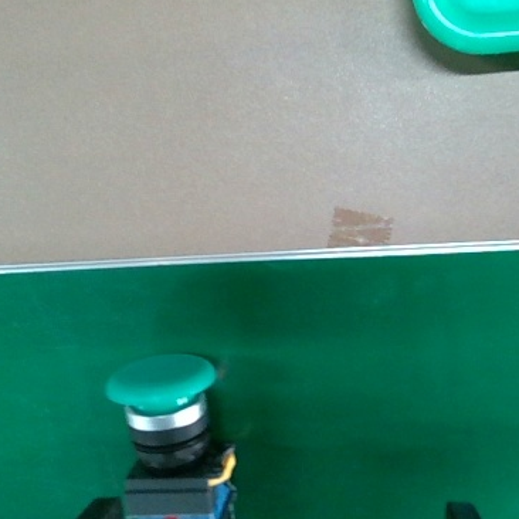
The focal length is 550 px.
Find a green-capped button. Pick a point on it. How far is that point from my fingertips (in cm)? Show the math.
Where the fingertips would meet: at (289, 517), depth ≈ 16.4 cm
Green-capped button: at (162, 384), depth ≈ 19.7 cm
Ahead = object depth − fingertip depth = 19.7 − 16.4 = 3.3 cm
Right of the fingertips ≈ -4.8 cm
Down from the fingertips ≈ -3.5 cm
Straight-line distance = √(ahead² + right² + down²) = √(3.3² + (-4.8)² + (-3.5)²) = 6.8 cm
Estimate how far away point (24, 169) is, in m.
0.274
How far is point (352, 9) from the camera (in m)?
0.249
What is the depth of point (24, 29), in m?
0.260
